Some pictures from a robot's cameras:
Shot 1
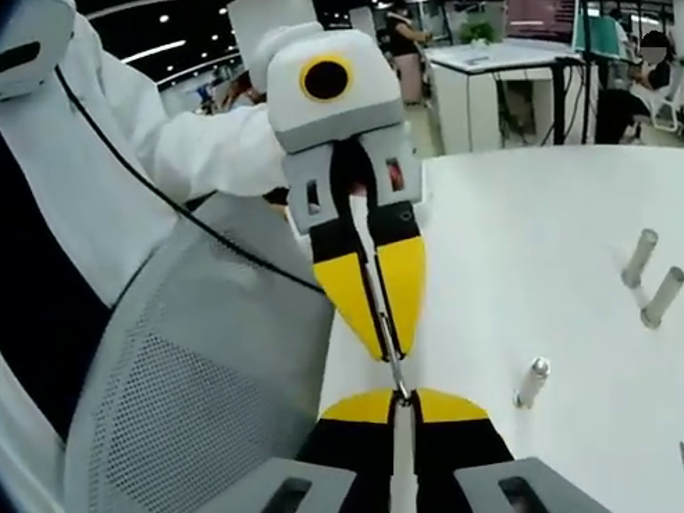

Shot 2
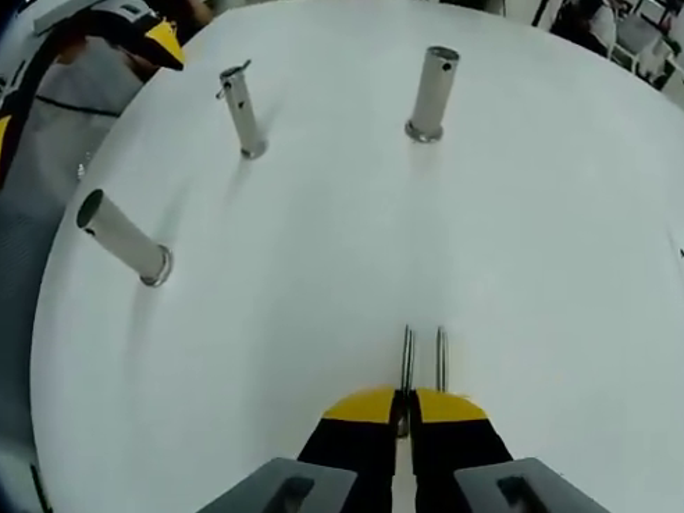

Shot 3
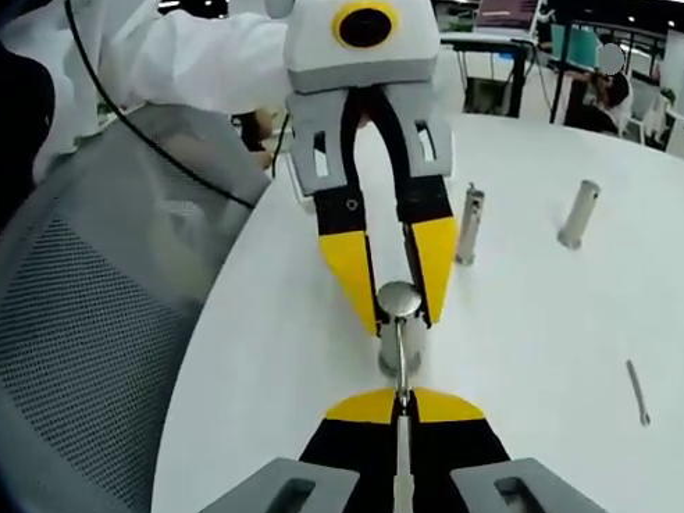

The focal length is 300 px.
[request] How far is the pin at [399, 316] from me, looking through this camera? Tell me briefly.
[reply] 12.1 cm or so.
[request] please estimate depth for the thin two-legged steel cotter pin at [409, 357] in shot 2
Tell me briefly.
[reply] Its depth is about 12.4 cm.
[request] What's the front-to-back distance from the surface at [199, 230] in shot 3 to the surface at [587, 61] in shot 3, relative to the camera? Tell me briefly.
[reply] Roughly 66.9 cm farther from the camera.
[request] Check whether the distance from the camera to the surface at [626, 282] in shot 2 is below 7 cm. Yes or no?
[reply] No
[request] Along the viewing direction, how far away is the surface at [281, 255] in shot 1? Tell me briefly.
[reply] Close to 31.0 cm.
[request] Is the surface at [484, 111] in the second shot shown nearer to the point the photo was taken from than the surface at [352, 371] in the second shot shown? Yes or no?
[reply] No
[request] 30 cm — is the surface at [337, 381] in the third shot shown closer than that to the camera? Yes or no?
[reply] Yes
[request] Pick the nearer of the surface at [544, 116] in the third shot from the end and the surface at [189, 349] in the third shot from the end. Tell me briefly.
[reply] Pretty sure it's the surface at [189, 349] in the third shot from the end.
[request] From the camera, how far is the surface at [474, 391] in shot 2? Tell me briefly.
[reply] Maybe 11.5 cm.
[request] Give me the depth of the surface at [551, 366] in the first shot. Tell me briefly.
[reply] I'd estimate 18.5 cm.
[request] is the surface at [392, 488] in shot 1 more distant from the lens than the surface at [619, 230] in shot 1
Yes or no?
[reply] No
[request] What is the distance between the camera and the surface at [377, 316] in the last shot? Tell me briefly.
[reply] Its depth is about 12.7 cm.
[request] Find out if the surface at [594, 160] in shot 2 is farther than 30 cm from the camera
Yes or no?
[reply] No
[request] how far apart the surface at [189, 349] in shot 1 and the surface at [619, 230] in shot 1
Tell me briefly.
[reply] Close to 48.5 cm.
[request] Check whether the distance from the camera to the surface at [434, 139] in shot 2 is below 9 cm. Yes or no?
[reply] No
